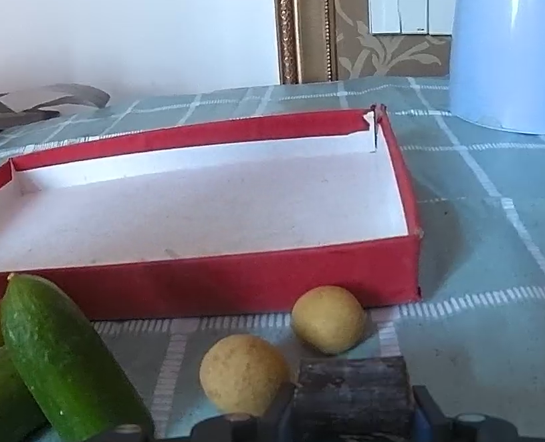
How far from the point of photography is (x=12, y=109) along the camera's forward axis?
66.8cm

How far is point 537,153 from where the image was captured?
37.5 centimetres

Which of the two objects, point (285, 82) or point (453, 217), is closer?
point (453, 217)

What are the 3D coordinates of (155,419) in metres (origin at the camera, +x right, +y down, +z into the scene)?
(-0.047, 0.074, 0.177)

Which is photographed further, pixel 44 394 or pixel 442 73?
pixel 442 73

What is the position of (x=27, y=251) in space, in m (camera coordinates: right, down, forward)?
(-0.168, 0.016, 0.309)

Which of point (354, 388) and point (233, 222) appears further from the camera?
point (233, 222)

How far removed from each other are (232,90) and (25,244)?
413 mm

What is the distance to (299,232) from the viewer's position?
0.285 meters

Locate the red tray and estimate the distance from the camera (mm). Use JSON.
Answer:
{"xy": [155, 289], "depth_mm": 218}

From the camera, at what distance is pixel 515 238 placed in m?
0.259

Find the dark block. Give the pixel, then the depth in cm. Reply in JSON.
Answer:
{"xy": [353, 409], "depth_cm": 11.8}

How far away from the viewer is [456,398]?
166mm

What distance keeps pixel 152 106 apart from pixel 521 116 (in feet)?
1.470

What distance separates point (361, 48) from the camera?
2.330 ft

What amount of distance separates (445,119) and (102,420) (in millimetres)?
423

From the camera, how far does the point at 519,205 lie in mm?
293

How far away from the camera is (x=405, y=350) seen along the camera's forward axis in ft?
0.632

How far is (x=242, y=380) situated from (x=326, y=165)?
0.728 feet
